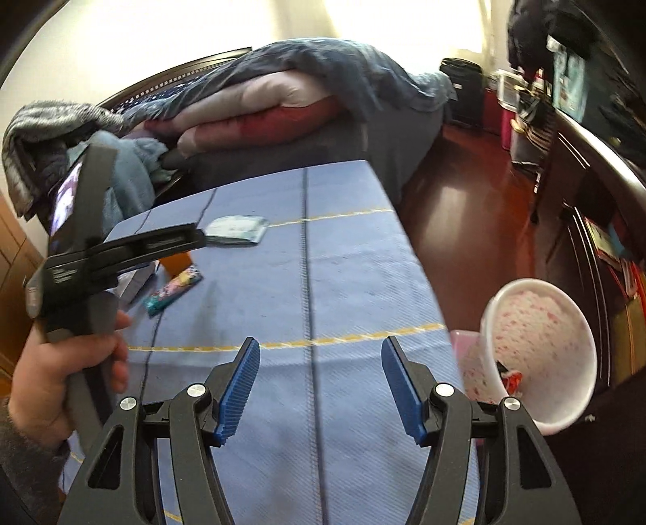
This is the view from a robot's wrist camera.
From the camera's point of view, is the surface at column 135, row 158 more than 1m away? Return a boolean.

false

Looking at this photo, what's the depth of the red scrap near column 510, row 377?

The red scrap near column 510, row 377 has a depth from the camera of 0.350m.

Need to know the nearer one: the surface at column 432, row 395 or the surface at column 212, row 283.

Comparing how far the surface at column 432, row 395 and the surface at column 212, row 283 are from the camera, the nearer is the surface at column 432, row 395.

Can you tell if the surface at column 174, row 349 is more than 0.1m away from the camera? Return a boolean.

true

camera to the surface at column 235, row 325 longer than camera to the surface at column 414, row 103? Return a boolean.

false

